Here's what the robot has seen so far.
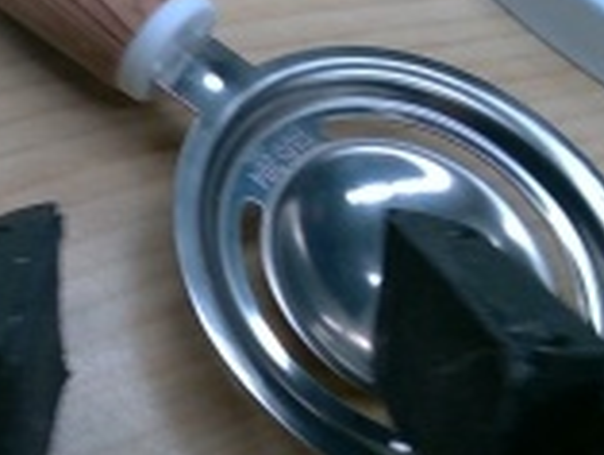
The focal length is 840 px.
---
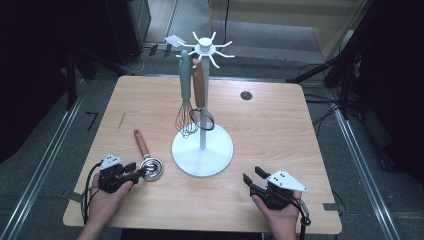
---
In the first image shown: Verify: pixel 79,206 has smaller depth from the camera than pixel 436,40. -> yes
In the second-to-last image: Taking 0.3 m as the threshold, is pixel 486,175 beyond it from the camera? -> no
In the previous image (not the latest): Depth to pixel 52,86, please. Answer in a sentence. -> The photo places pixel 52,86 at a depth of 0.128 m.
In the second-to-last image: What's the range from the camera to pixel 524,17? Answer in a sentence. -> The distance from the camera to pixel 524,17 comes out to 0.181 m.
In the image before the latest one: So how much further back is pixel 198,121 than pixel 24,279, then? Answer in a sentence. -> The camera's distance to pixel 198,121 is greater than its distance to pixel 24,279 by 0.040 m.
